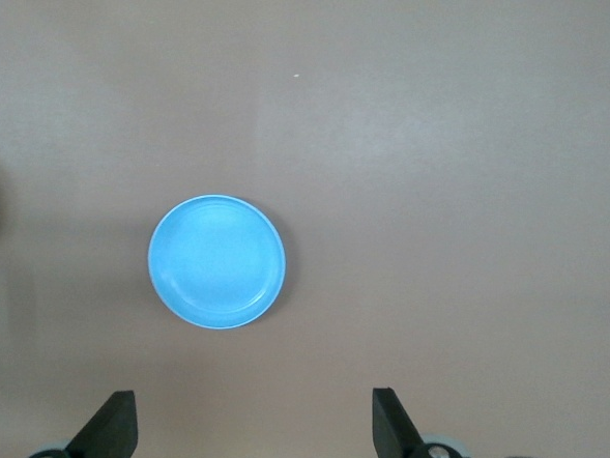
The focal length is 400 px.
### Can you confirm the light-blue plate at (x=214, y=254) lies to the right of the end effector?
no

### How far past the fingertips, in the pointing direction, is the light-blue plate (centimetres)?
About 43.3 cm along the axis.

